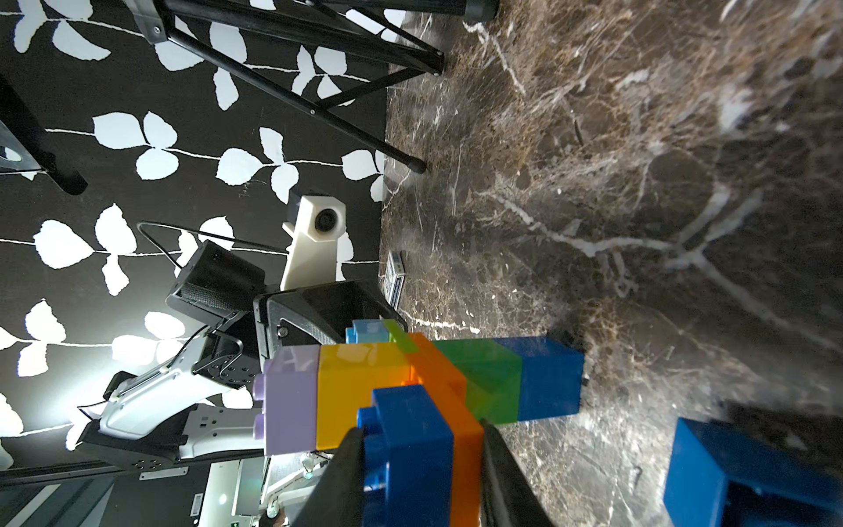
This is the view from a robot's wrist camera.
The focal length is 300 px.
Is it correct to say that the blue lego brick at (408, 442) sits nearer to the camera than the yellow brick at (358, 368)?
Yes.

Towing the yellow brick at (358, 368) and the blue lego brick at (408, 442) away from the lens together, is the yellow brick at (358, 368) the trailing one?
No.

